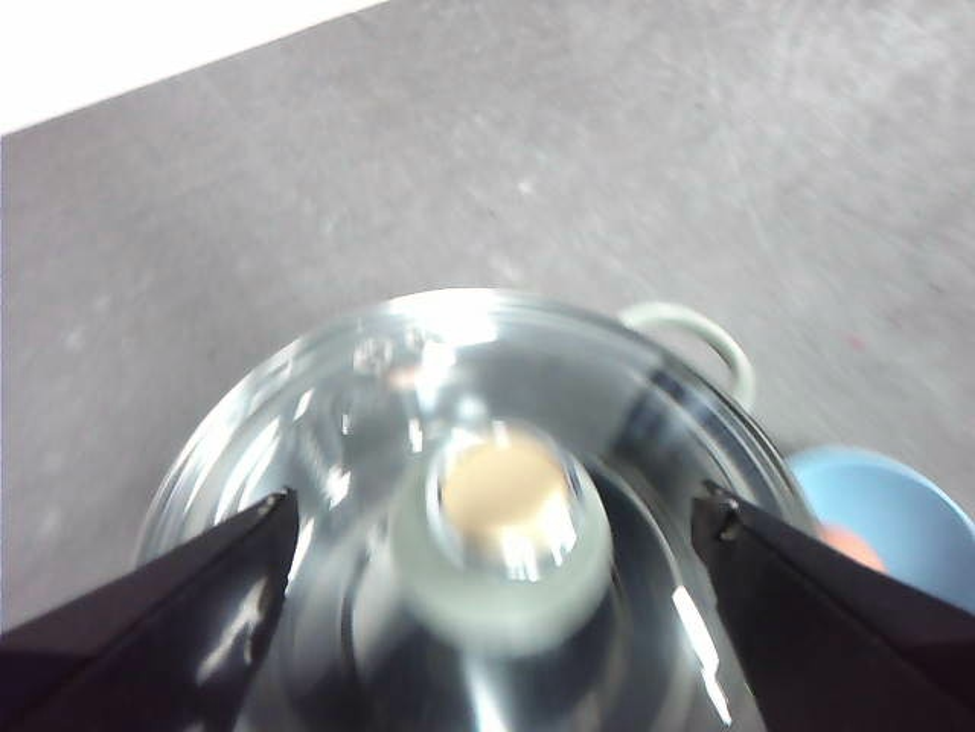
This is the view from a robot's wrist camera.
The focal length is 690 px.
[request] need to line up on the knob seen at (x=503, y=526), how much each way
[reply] Lining the jaws up with the knob seen at (x=503, y=526) requires a translation of 0.1 centimetres right and 4.0 centimetres down.
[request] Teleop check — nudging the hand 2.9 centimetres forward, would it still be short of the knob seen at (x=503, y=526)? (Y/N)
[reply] Y.
